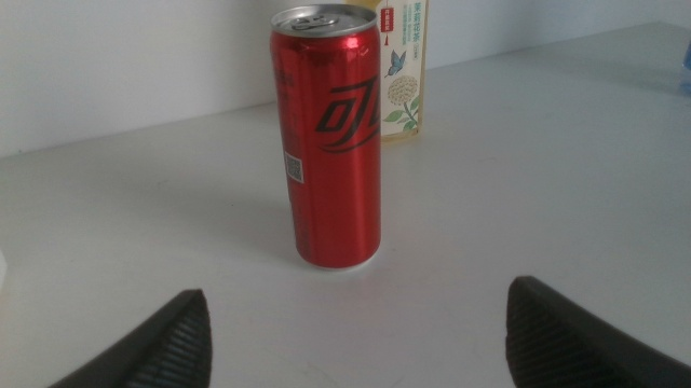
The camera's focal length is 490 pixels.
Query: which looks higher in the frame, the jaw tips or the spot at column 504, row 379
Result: the jaw tips
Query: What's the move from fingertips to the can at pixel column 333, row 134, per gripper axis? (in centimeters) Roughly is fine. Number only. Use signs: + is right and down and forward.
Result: (-1, -1, +14)
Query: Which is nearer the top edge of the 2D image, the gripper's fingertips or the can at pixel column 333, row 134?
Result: the can at pixel column 333, row 134
